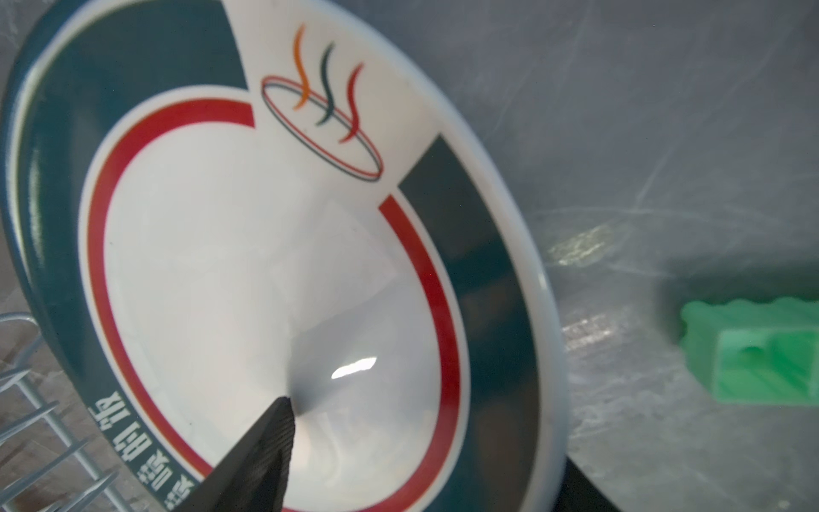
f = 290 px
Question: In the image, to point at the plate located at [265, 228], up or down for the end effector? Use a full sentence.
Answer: In the gripper's camera frame, the direction toward the plate is up.

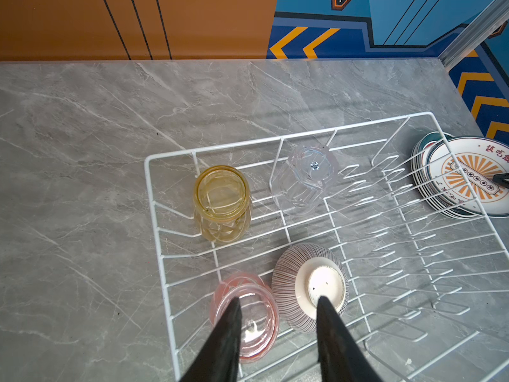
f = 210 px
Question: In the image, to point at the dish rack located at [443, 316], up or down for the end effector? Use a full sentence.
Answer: In the gripper's camera frame, the direction toward the dish rack is down.

